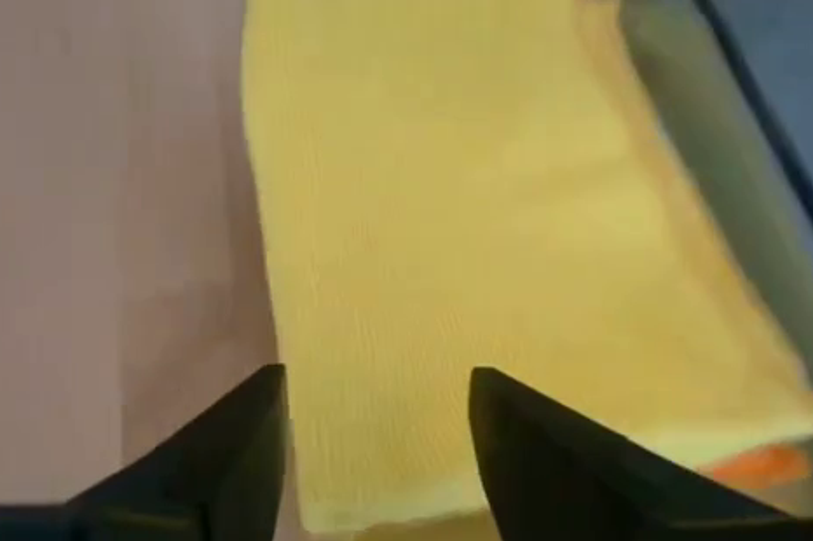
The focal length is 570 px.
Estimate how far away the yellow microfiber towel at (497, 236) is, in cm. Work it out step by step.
Actual span ≈ 14.4 cm
Edges: (269, 270), (701, 207)
Apparent span = √((701 - 269)² + (270 - 207)²) = 437 px
Depth = focal length · actual span / apparent span = 570 · 14.4 / 437 = 18.8 cm
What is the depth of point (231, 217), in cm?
25.8
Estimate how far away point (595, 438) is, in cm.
7.6
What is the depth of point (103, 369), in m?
0.224
